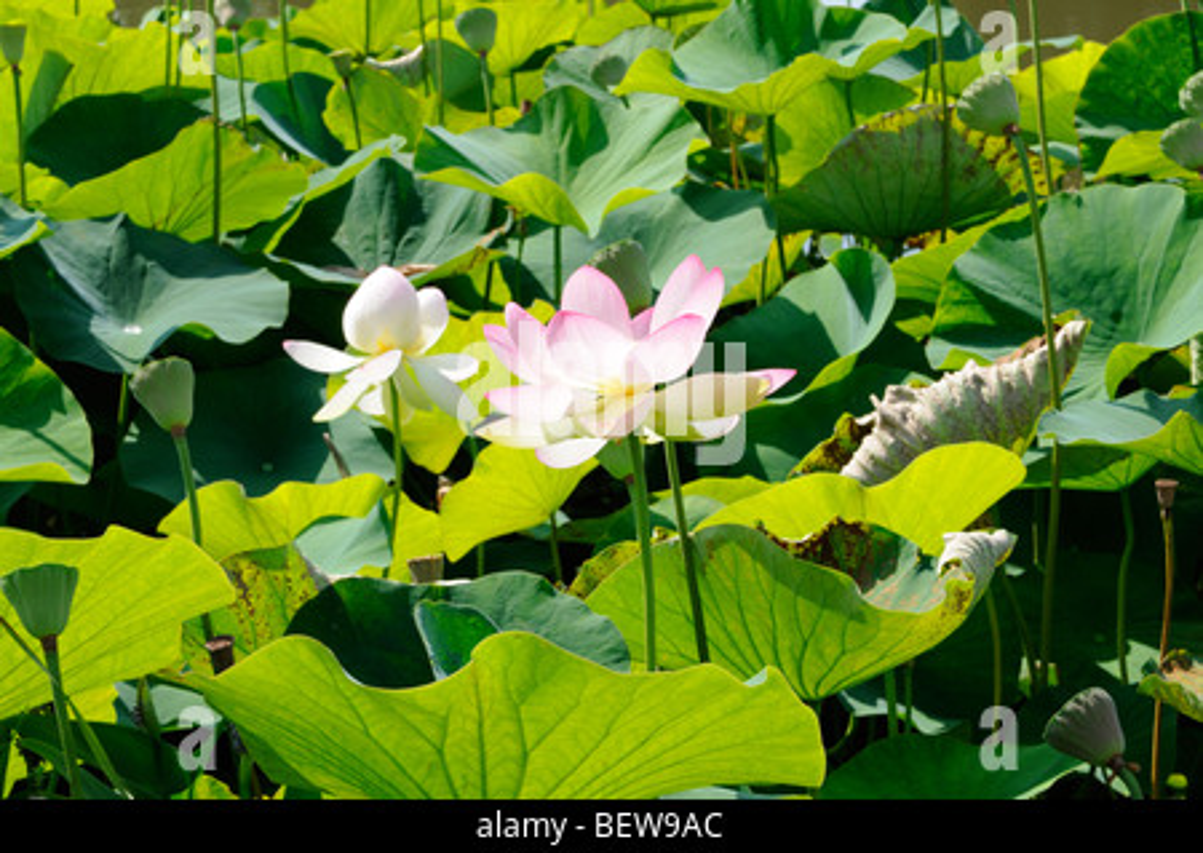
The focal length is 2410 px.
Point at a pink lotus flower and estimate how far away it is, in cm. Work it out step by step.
Pixel: (616, 370)
Edges: (487, 394), (789, 370)
Size in the image = sqrt((789 - 487)^2 + (394 - 370)^2) = 303 px
Actual size: about 21.6 cm
Depth = focal length * actual size / size in the image = 2410 * 21.6 / 303 = 171.8 cm
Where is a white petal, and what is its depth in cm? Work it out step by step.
Pixel: (319, 356)
Edges: (284, 348), (359, 364)
Size in the image = sqrt((359 - 284)^2 + (364 - 348)^2) = 77 px
Actual size: about 6.7 cm
Depth = focal length * actual size / size in the image = 2410 * 6.7 / 77 = 209.7 cm
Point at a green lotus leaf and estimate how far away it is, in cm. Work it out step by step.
Pixel: (514, 728)
Edges: (188, 680), (819, 739)
Size in the image = sqrt((819 - 188)^2 + (739 - 680)^2) = 634 px
Actual size: about 44.5 cm
Depth = focal length * actual size / size in the image = 2410 * 44.5 / 634 = 169.2 cm
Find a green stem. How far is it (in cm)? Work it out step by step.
Pixel: (642, 544)
Edges: (634, 437), (653, 669)
Size in the image = sqrt((653 - 634)^2 + (669 - 437)^2) = 233 px
Actual size: about 16.9 cm
Depth = focal length * actual size / size in the image = 2410 * 16.9 / 233 = 174.8 cm
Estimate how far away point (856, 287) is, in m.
2.760
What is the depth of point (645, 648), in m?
1.966
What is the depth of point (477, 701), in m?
1.661
